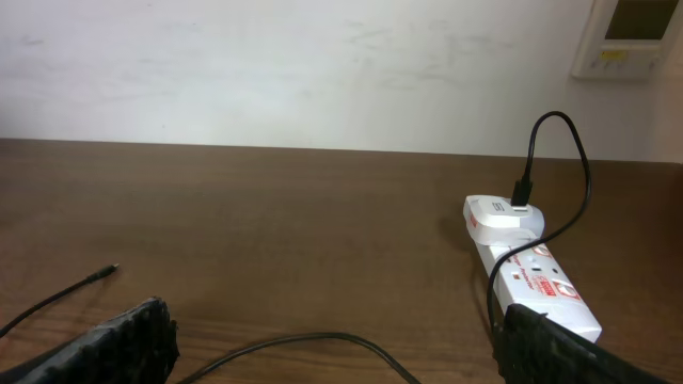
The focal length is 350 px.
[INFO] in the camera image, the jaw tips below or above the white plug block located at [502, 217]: below
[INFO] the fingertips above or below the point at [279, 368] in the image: above
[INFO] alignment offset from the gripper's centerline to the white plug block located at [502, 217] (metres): right 0.161, then down 0.095
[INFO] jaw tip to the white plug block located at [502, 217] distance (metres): 0.297
